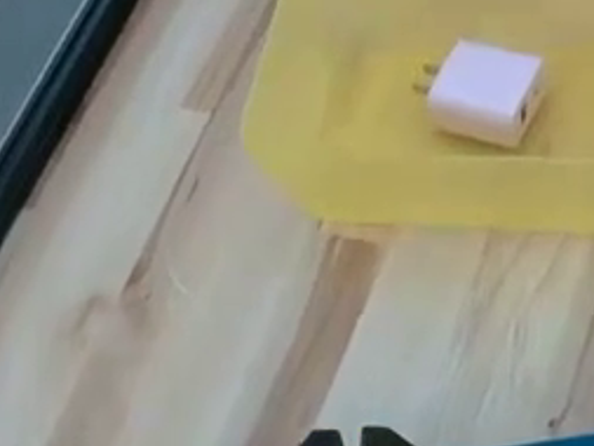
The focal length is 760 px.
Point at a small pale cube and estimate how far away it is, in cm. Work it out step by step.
Position in the image: (487, 85)
Edges: (436, 80), (536, 105)
Apparent size = √((536 - 436)² + (105 - 80)²) = 103 px
Physical size ≈ 4.9 cm
Distance = focal length · physical size / apparent size = 760 · 4.9 / 103 = 36.2 cm
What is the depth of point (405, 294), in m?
0.357
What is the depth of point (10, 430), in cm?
39.6
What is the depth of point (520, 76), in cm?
35.5
